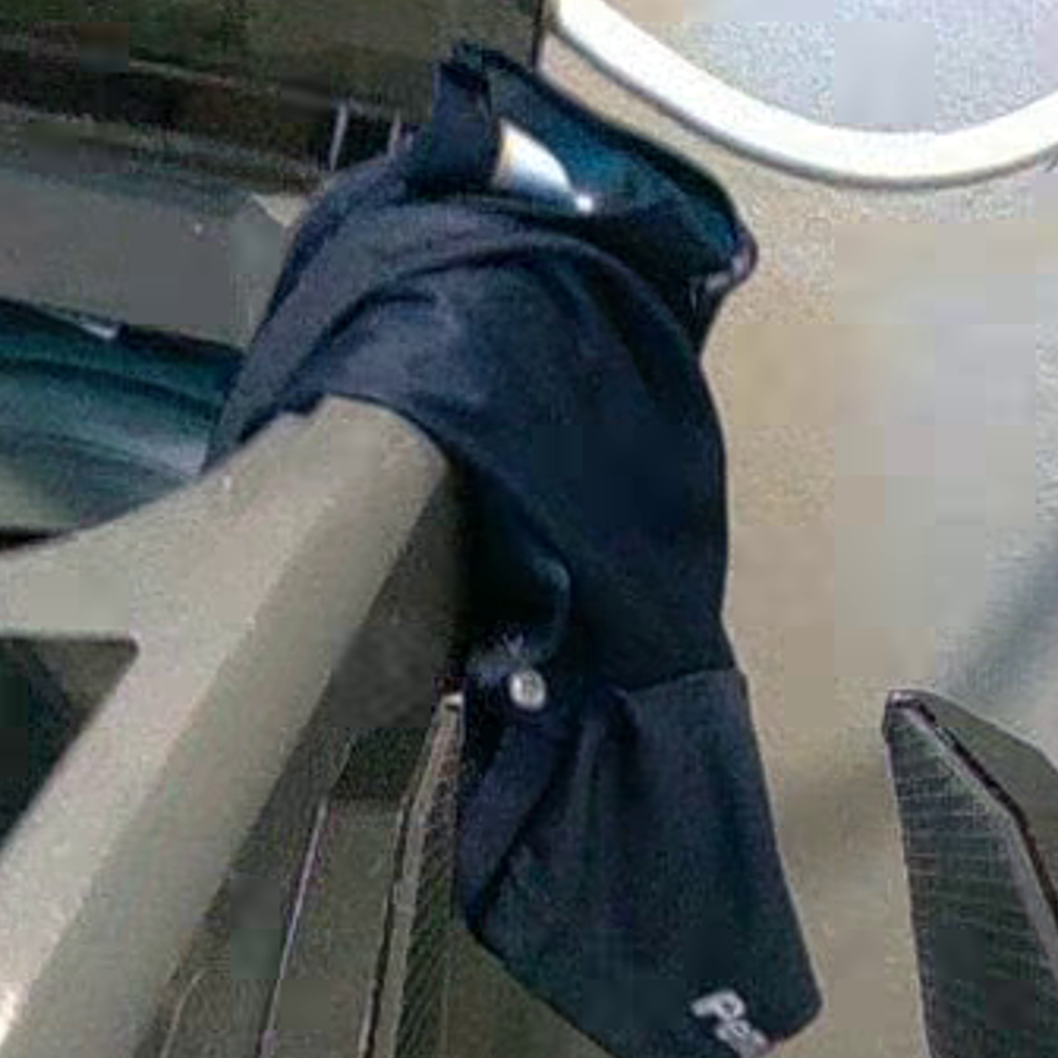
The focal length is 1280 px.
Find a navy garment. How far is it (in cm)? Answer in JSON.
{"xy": [521, 325], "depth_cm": 33.9}
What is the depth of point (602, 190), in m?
0.364
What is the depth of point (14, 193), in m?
0.507
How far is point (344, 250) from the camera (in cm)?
35.5
